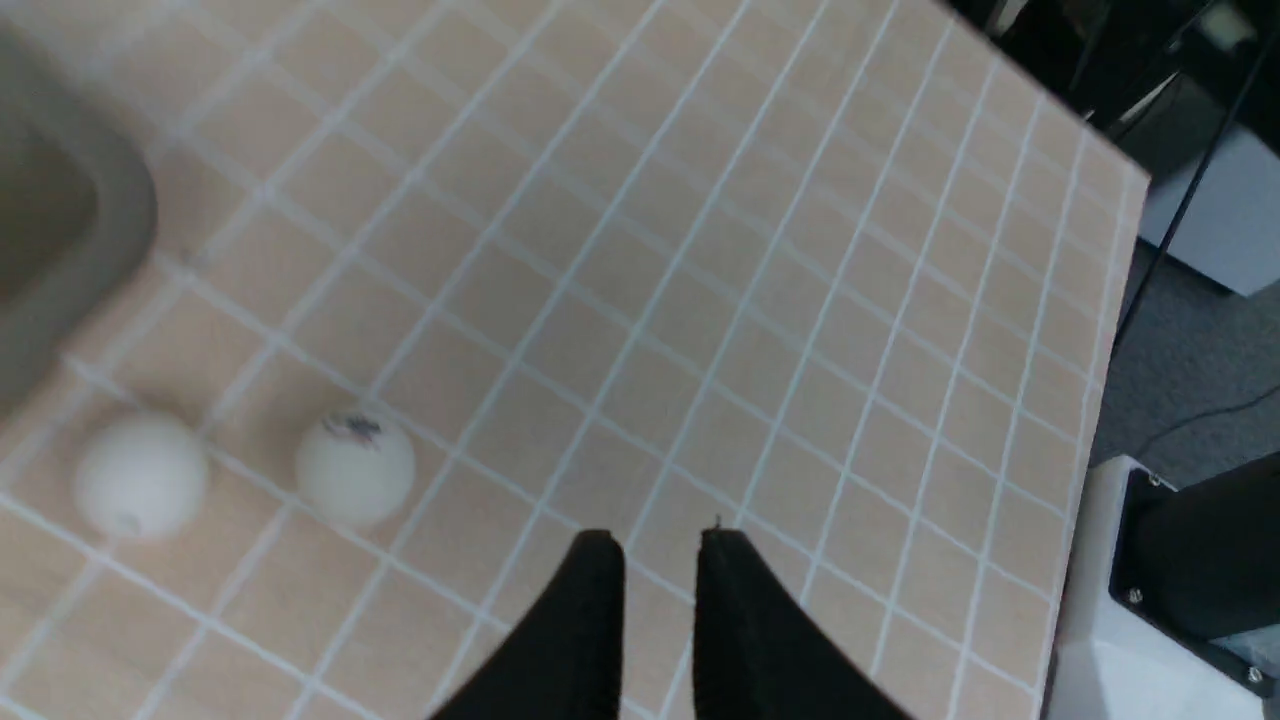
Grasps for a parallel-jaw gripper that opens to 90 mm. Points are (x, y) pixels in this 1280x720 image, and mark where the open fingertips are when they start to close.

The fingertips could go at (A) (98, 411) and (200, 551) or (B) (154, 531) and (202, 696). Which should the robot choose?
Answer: A

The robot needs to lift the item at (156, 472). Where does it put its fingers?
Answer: [[41, 509], [241, 458]]

